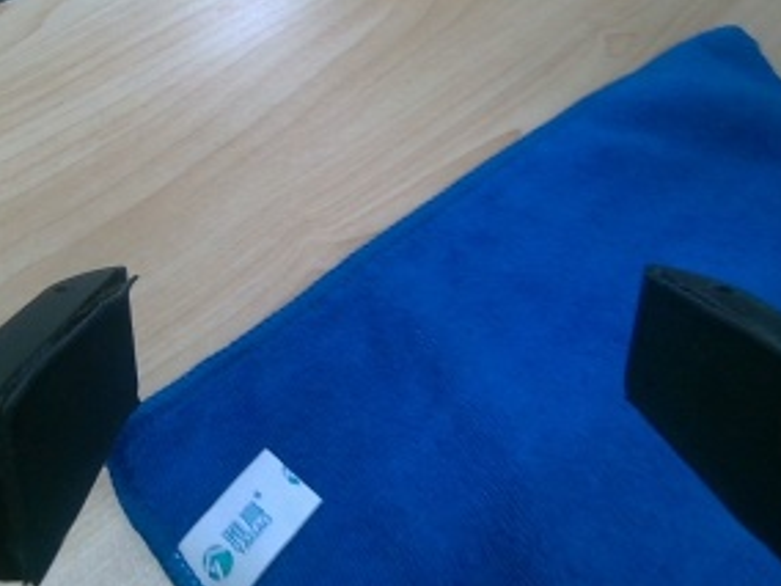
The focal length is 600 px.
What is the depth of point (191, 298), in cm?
18.8
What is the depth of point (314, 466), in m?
0.16
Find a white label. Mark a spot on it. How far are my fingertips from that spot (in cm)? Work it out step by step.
Where the fingertips would meet: pixel (368, 300), depth ≈ 11.4 cm
White label: pixel (248, 521), depth ≈ 15.5 cm
Forward = object depth − fingertip depth = 15.5 − 11.4 = 4.1 cm
Right of the fingertips ≈ -2.7 cm
Down from the fingertips ≈ 6.0 cm
Total distance = √(forward² + right² + down²) = √(4.1² + (-2.7)² + 6.0²) = 7.8 cm
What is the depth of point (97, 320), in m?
0.08
